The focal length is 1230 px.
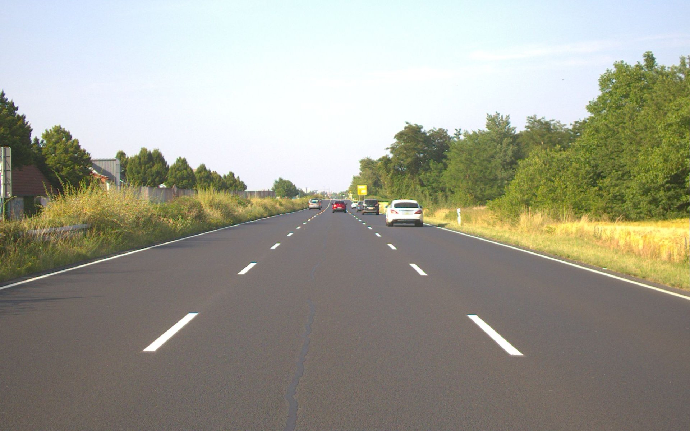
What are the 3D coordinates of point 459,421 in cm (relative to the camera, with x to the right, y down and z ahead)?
(79, 141, 831)

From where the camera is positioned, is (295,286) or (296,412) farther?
(295,286)

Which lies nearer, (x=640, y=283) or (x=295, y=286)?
(x=295, y=286)

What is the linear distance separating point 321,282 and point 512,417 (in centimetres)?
1270

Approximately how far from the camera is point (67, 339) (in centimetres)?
1287

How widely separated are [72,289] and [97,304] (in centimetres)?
268

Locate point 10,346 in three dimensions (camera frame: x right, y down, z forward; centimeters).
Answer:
(-330, 133, 1223)

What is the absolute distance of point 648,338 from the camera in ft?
43.6

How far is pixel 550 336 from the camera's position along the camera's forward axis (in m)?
13.5

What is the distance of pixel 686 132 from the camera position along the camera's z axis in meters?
61.4

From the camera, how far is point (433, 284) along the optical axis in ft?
68.3

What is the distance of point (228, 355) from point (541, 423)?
4105mm

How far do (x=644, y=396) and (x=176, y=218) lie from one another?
3568 centimetres

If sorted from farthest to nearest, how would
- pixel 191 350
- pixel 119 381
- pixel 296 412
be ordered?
pixel 191 350 → pixel 119 381 → pixel 296 412

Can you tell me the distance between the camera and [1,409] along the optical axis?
8608mm

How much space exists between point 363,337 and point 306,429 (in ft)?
16.8

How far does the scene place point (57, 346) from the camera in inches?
481

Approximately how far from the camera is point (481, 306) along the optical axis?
17.0 meters

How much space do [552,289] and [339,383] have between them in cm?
1067

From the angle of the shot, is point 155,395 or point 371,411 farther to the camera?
point 155,395

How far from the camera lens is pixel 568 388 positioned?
32.0 feet

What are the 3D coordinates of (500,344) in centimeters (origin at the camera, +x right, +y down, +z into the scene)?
(160, 134, 1248)

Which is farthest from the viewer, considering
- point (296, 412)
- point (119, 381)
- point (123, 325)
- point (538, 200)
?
point (538, 200)
